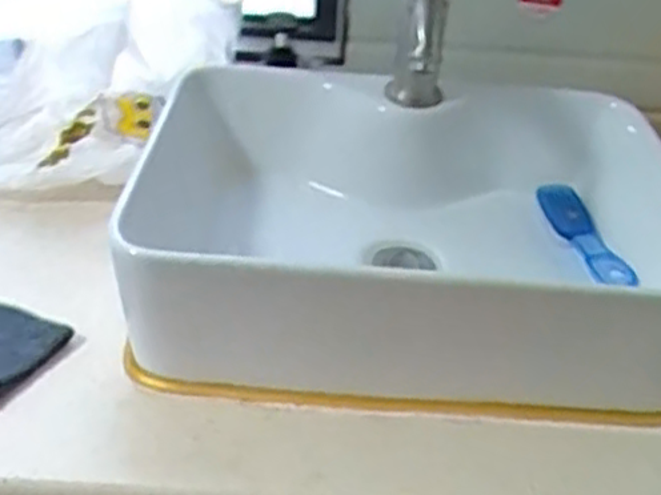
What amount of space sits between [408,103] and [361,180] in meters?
0.094

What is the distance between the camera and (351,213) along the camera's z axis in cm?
93.5

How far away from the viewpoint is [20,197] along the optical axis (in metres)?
0.860

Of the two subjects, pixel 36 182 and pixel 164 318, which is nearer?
pixel 164 318

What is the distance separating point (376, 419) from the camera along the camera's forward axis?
2.193 feet

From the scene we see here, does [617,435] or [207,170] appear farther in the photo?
[207,170]

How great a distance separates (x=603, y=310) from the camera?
0.650 m

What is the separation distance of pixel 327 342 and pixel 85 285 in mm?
260

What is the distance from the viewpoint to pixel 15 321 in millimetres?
705

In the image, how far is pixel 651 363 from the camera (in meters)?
0.671

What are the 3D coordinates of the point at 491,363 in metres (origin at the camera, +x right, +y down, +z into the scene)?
(0.125, 0.091, 0.677)

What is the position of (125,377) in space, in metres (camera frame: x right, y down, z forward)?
(-0.162, 0.103, 0.691)

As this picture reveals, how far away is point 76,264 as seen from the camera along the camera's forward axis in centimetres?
79.2

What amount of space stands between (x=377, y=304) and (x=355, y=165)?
301 millimetres

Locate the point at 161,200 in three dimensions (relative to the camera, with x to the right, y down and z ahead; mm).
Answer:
(-148, -41, 765)

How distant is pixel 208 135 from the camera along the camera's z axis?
774mm

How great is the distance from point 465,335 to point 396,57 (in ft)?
1.114

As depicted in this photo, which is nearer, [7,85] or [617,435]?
[617,435]

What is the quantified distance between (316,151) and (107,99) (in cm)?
21.8

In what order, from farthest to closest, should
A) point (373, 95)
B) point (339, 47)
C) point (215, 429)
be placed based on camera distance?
point (339, 47), point (373, 95), point (215, 429)

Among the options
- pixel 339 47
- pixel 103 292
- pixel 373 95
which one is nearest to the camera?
pixel 103 292

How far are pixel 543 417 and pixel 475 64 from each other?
0.578m

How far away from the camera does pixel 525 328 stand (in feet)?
2.148
